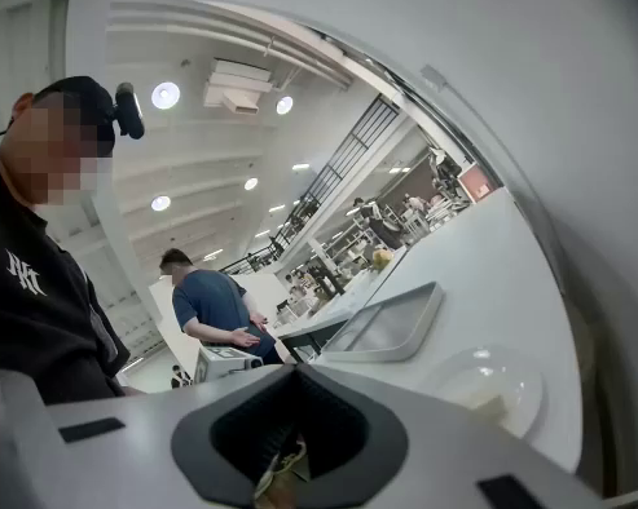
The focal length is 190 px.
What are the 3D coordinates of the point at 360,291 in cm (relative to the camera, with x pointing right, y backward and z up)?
(20.7, -95.6, -18.1)

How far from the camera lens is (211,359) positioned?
0.231 meters

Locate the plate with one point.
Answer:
[518, 371]

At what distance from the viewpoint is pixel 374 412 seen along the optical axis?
5.6 centimetres

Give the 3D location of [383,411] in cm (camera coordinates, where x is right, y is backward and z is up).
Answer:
(2.5, -5.7, -5.5)

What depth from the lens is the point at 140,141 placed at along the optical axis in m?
2.282

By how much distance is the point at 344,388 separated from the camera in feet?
0.238

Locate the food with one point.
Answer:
(493,403)

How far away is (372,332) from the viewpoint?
1.608 feet

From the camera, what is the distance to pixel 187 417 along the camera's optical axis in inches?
1.73

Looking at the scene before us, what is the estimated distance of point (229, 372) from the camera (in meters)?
0.243

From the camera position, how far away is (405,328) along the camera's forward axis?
39.2cm

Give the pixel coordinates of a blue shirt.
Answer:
(216, 306)
